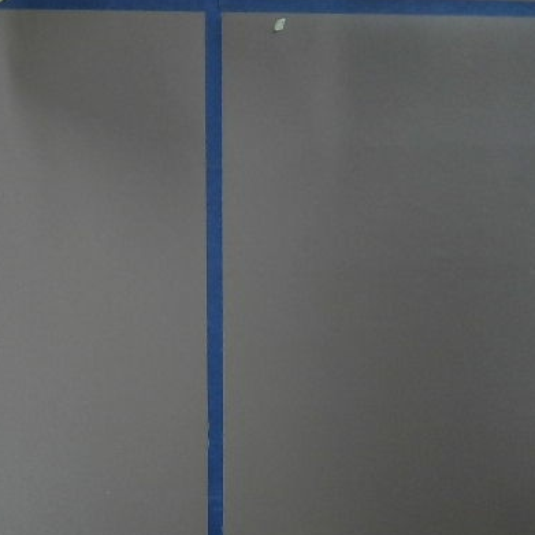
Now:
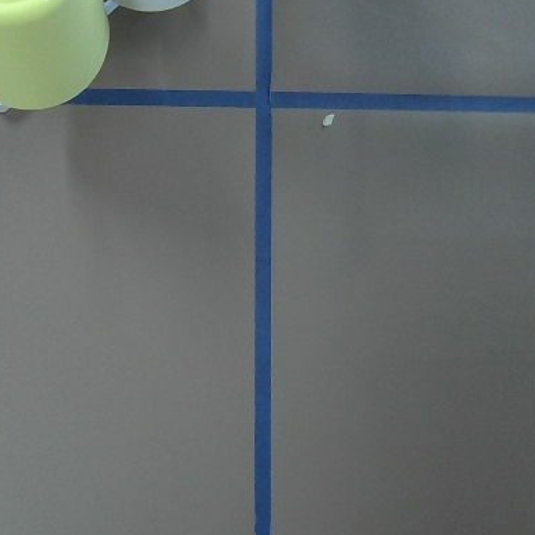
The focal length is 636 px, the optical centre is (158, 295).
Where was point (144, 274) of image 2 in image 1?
[93, 188]
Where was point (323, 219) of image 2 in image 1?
[274, 129]
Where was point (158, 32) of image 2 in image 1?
out of view
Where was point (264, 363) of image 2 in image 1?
[215, 276]
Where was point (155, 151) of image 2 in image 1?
[100, 58]
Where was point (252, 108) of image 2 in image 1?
[201, 12]
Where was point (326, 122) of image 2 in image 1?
[277, 27]
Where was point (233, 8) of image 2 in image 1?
out of view
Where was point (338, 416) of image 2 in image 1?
[288, 327]
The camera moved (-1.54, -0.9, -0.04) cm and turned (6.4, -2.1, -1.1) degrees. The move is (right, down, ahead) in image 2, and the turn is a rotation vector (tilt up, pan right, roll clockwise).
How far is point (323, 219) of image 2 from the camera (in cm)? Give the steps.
In image 1: (274, 129)
Lens distortion: small
With the camera's turn undone = (274, 129) rotated by (-6.4, 2.1, 1.1) degrees = (298, 205)
Shift in x = 298 - 323 = -25 px
Pixels from centre = 298 - 158 = 140 px
Depth = (focal length × move right - pixels from centre × move ahead) / shift = (636 × (-1.54) - 140 × (-0.04)) / (-25) = (-979.44 - (-5.6)) / (-25) = -973.84 / (-25) = 39.0 cm
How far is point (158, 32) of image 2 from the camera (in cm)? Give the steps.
In image 1: out of view, so can't triangulate
Depth by eye ≈ 37.8 cm
